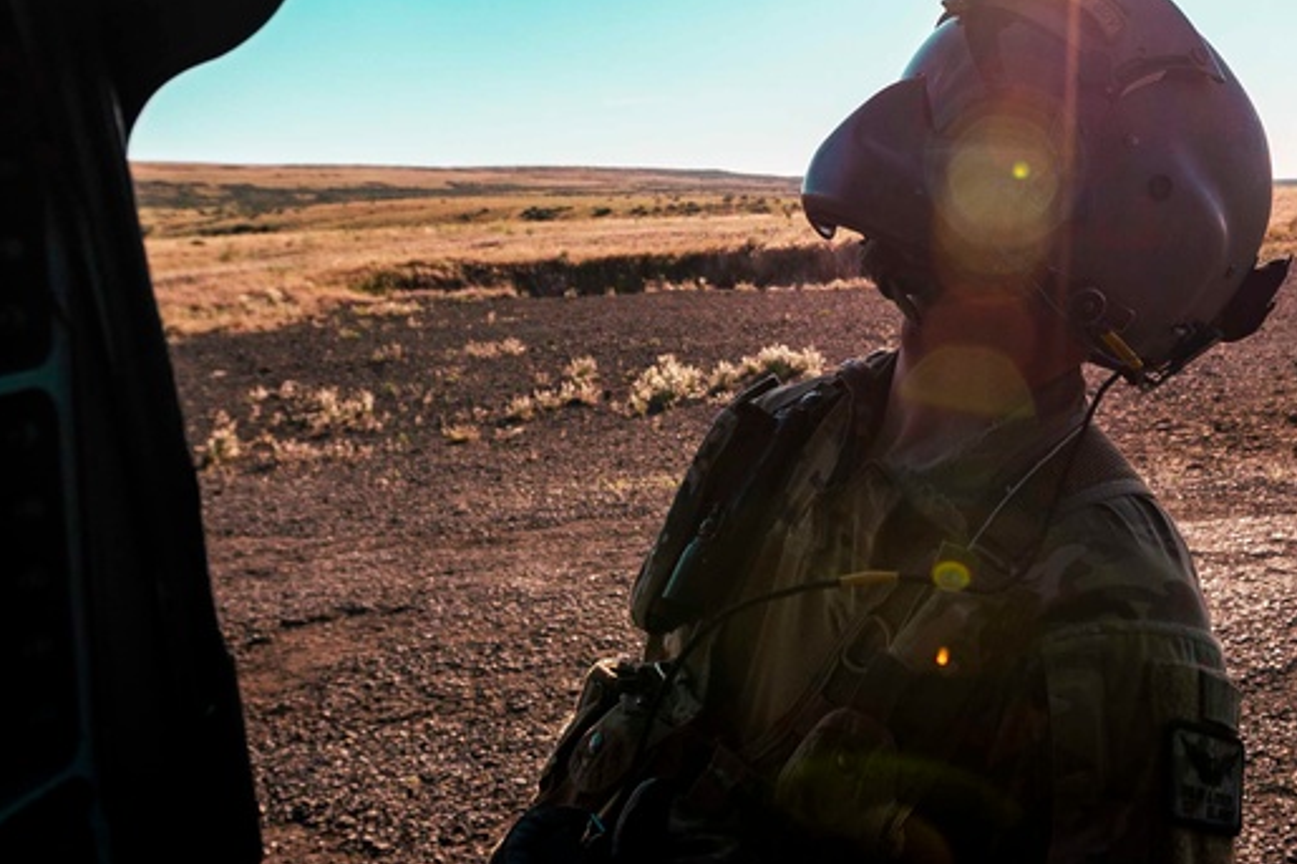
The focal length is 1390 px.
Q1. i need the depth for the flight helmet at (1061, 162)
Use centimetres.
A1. From the lens, the flight helmet at (1061, 162) is about 89.2cm away.

